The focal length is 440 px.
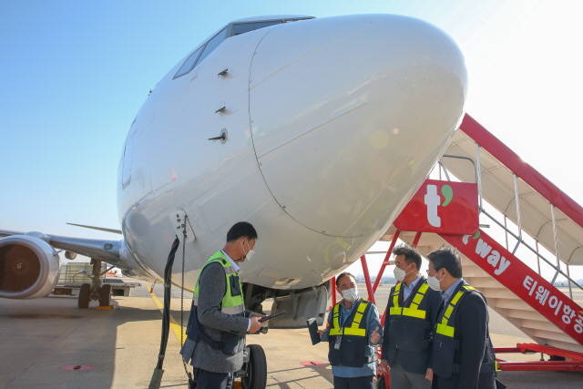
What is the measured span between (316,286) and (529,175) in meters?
4.06

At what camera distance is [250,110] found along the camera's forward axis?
2826 mm

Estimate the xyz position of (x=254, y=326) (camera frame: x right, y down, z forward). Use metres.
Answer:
(-0.19, 0.67, 2.25)

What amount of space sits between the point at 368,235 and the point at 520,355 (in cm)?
618

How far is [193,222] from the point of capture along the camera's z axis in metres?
3.29

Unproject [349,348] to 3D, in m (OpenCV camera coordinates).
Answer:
(0.40, 1.08, 3.08)

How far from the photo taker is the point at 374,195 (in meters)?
2.72

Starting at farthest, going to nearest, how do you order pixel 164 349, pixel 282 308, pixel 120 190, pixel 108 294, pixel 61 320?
pixel 108 294 > pixel 61 320 > pixel 120 190 > pixel 282 308 > pixel 164 349

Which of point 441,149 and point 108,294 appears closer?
point 441,149

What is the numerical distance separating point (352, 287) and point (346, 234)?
52 centimetres

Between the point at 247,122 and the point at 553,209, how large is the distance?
5299 millimetres

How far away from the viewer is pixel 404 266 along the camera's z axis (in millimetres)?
3166

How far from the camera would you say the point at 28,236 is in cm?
937

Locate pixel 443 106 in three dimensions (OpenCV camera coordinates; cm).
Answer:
(89, -52, 258)

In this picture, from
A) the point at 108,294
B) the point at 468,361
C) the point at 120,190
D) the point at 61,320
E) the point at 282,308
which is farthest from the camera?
the point at 108,294

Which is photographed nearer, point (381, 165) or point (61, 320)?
point (381, 165)

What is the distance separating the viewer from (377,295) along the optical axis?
33938 mm

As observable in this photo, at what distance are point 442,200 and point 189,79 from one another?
133 inches

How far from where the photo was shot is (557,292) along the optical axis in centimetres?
589

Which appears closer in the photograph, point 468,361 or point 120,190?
point 468,361

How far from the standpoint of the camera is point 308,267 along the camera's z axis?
324 centimetres

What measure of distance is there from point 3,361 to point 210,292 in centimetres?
467

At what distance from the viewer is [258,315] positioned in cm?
262
